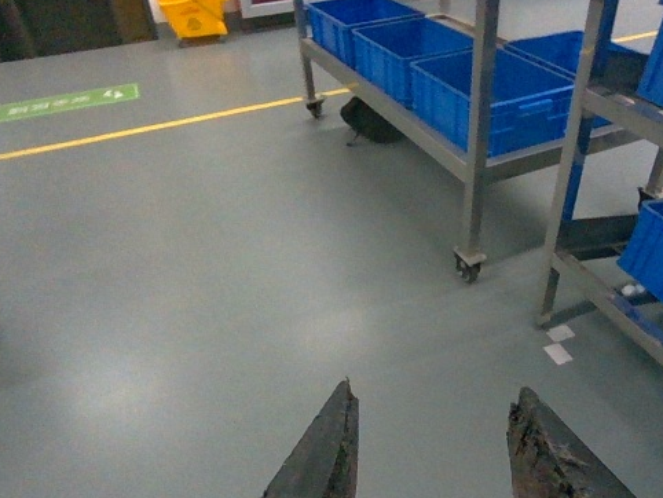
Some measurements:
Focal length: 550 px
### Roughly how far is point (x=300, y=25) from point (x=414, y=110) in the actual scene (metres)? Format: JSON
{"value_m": 1.1}

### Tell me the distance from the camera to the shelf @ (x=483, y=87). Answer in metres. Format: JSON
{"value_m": 1.3}

